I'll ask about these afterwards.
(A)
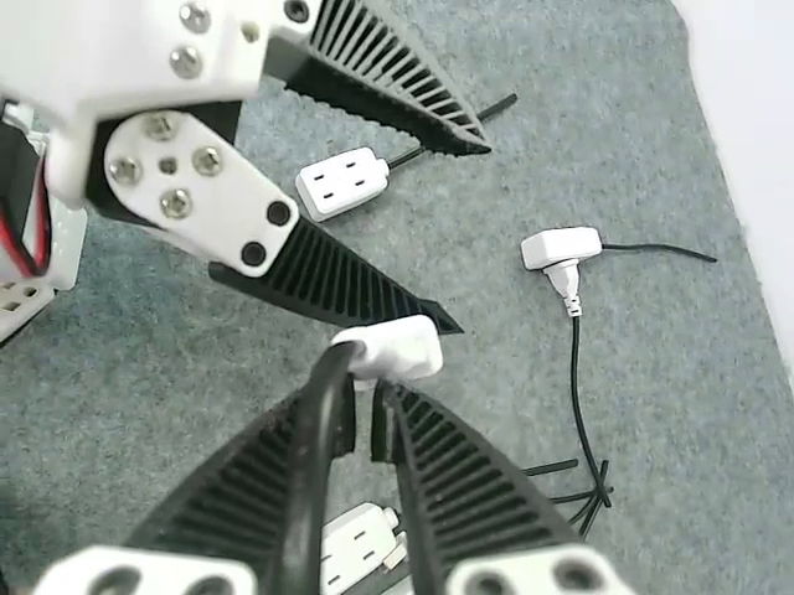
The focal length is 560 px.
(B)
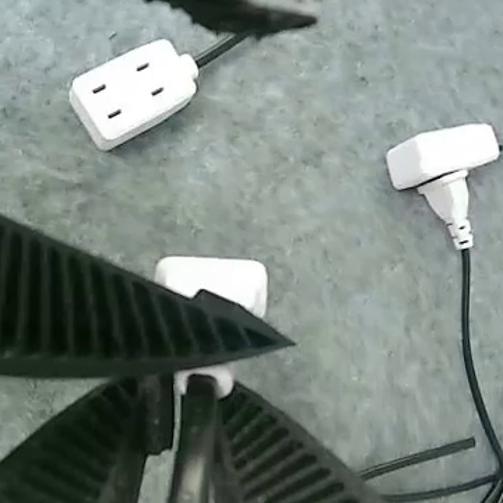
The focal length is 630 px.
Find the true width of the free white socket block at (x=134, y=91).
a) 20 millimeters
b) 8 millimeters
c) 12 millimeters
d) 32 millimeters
d
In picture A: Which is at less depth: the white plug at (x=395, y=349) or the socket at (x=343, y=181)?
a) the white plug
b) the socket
a
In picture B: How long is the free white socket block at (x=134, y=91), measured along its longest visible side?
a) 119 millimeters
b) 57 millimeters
b
